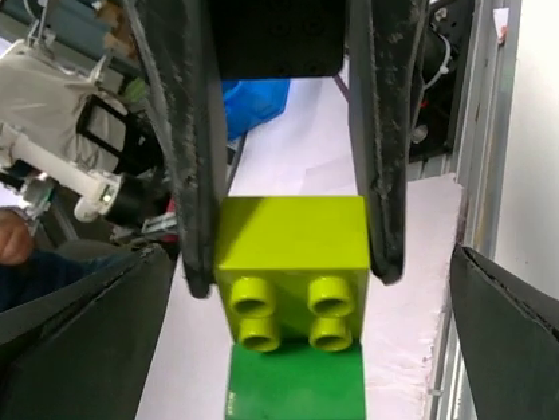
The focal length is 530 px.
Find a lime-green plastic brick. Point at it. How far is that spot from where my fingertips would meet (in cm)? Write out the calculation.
Where the fingertips would meet: pixel (310, 255), depth ≈ 14.9 cm
Lime-green plastic brick: pixel (292, 252), depth ≈ 10.3 cm
Forward = object depth − fingertip depth = 10.3 − 14.9 = -4.6 cm
Right of the fingertips ≈ -0.2 cm
Down from the fingertips ≈ -0.6 cm
Straight-line distance = √(forward² + right² + down²) = √((-4.6)² + (-0.2)² + (-0.6)²) = 4.6 cm
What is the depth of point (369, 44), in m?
0.105
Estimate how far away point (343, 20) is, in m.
0.154
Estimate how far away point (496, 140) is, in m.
0.453
